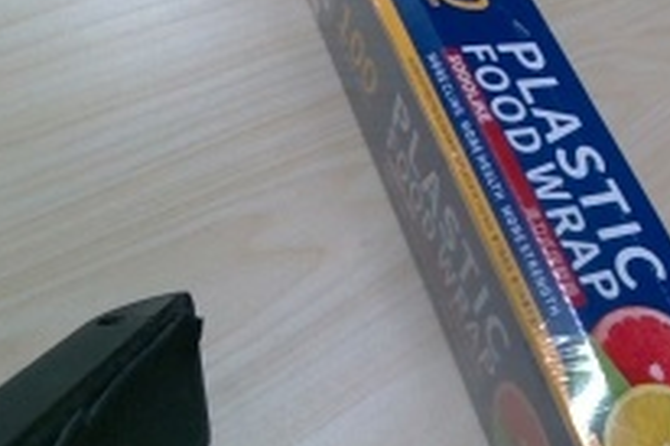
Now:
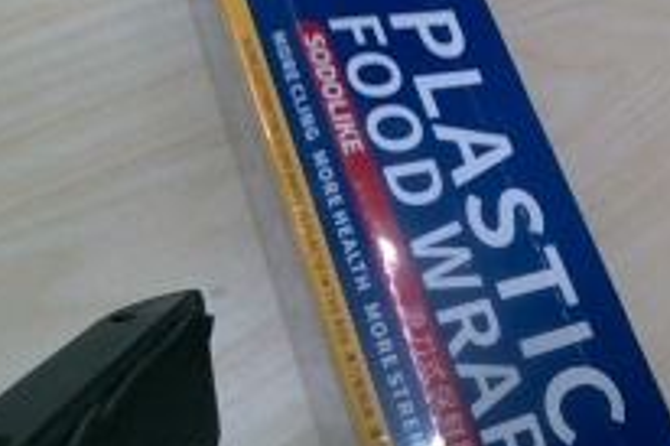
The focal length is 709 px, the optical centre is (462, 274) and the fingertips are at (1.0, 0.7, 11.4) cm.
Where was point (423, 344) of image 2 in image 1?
[540, 228]
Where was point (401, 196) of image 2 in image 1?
[517, 147]
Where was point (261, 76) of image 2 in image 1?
[423, 80]
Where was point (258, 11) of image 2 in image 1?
[417, 41]
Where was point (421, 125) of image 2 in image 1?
[524, 107]
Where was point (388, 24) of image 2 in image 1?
[497, 49]
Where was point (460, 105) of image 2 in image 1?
[546, 97]
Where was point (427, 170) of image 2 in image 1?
[531, 133]
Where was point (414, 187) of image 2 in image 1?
[524, 142]
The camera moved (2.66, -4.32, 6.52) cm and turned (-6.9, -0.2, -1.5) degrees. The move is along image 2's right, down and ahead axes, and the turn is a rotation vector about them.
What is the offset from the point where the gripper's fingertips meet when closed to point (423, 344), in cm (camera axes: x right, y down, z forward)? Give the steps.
In image 1: (540, 228)
Lens distortion: small
With the camera's turn undone = (540, 228) rotated by (6.9, 0.2, 1.5) degrees = (546, 143)
Shift in y = 143 − 344 = -201 px
Pixels from centre = 143 − 274 = -131 px
Depth = (focal length × move down − pixels from centre × move ahead) ÷ shift = (709 × (-4.32) − (-131) × 6.52) ÷ (-201) = (-3062.88 − (-854.12)) ÷ (-201) = -2208.76 ÷ (-201) = 11.0 cm
Right of the camera = (x − centre x) × depth ÷ focal length = (423 − 462) × 11.0 ÷ 709 = -0.6 cm
Down from the camera = (y − centre y) × depth ÷ focal length = (344 − 274) × 11.0 ÷ 709 = 1.1 cm
From the fingertips = (right, down, depth) − fingertips = (-0.6, 1.1, 11.0) − (1.0, 0.7, 11.4) = (-1.6, 0.4, -0.4) cm
Between the fingers? yes
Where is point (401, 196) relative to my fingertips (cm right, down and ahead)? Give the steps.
In image 1: (517, 147)
Lens distortion: small
With the camera's turn undone = (517, 147) rotated by (6.9, 0.2, 1.5) degrees = (526, 58)
Shift in y = 58 − 196 = -138 px
Pixels from centre = 58 − 274 = -216 px
Depth = (focal length × move down − pixels from centre × move ahead) ÷ shift = (709 × (-4.32) − (-216) × 6.52) ÷ (-138) = (-3062.88 − (-1408.32)) ÷ (-138) = -1654.56 ÷ (-138) = 12.0 cm
Right of the camera = (x − centre x) × depth ÷ focal length = (401 − 462) × 12.0 ÷ 709 = -1.0 cm
Down from the camera = (y − centre y) × depth ÷ focal length = (196 − 274) × 12.0 ÷ 709 = -1.3 cm
From the fingertips = (right, down, depth) − fingertips = (-1.0, -1.3, 12.0) − (1.0, 0.7, 11.4) = (-2.0, -2.0, 0.6) cm
Between the fingers? maybe
